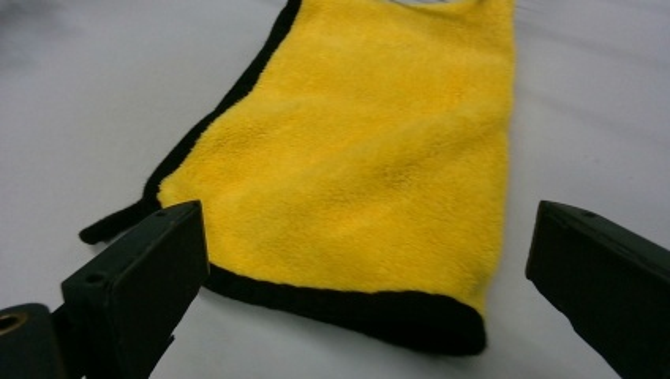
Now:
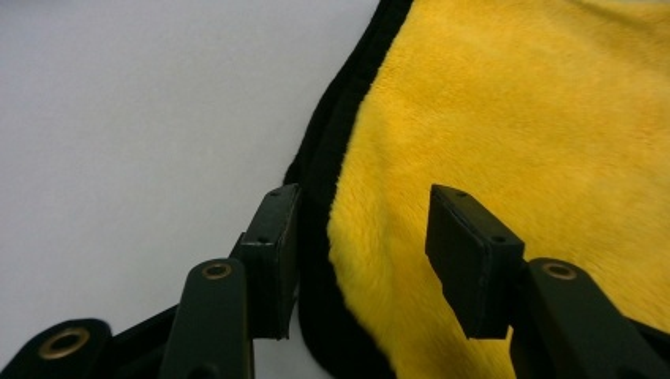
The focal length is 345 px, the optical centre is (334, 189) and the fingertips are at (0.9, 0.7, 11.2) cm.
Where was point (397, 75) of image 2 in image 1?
[275, 76]
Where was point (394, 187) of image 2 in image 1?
[263, 147]
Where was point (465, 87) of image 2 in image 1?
[325, 76]
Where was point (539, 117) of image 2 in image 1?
[378, 88]
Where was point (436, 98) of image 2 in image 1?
[303, 87]
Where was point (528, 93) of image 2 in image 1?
[371, 73]
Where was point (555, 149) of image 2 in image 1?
[389, 108]
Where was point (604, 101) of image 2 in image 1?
[428, 71]
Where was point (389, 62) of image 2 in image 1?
[269, 68]
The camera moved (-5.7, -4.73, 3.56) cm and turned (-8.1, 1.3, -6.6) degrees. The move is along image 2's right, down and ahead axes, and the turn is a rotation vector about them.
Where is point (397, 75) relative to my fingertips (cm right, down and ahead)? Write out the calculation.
Match in image 1: (275, 76)
Lens distortion: small
With the camera's turn undone = (275, 76) rotated by (8.1, -1.3, 6.6) degrees = (280, 11)
Parallax in x = 280 − 397 = -117 px
Pixels from centre = 280 − 334 = -54 px
Depth = (focal length × move right − pixels from centre × move ahead) / parallax = (345 × (-5.7) − (-54) × 3.56) / (-117) = (-1966.5 − (-192.24)) / (-117) = -1774.26 / (-117) = 15.2 cm
Right of the camera = (x − centre x) × depth / focal length = (397 − 334) × 15.2 / 345 = 2.8 cm
Down from the camera = (y − centre y) × depth / focal length = (75 − 189) × 15.2 / 345 = -5.0 cm
Offset = (right, down, depth) − fingertips = (2.8, -5.0, 15.2) − (0.9, 0.7, 11.2) = (1.9, -5.7, 4.0) cm
Between the fingers? no
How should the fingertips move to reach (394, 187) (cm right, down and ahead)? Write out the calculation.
Match in image 1: (263, 147)
Lens distortion: small
With the camera's turn undone = (263, 147) rotated by (8.1, -1.3, 6.6) degrees = (261, 87)
Parallax in x = 261 − 394 = -133 px
Pixels from centre = 261 − 334 = -73 px
Depth = (focal length × move right − pixels from centre × move ahead) / parallax = (345 × (-5.7) − (-73) × 3.56) / (-133) = (-1966.5 − (-259.88)) / (-133) = -1706.62 / (-133) = 12.8 cm
Right of the camera = (x − centre x) × depth / focal length = (394 − 334) × 12.8 / 345 = 2.2 cm
Down from the camera = (y − centre y) × depth / focal length = (187 − 189) × 12.8 / 345 = -0.1 cm
Offset = (right, down, depth) − fingertips = (2.2, -0.1, 12.8) − (0.9, 0.7, 11.2) = (1.3, -0.8, 1.6) cm
Between the fingers? no
